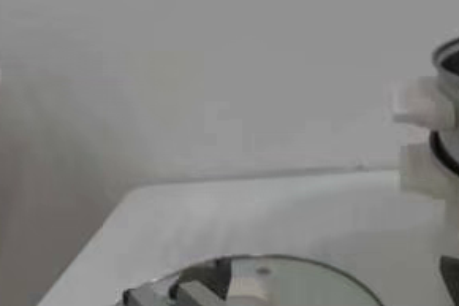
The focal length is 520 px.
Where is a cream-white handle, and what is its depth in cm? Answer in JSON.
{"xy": [423, 108], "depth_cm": 39.1}
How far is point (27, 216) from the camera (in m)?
0.83
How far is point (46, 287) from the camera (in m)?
0.88
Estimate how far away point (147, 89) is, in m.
0.75
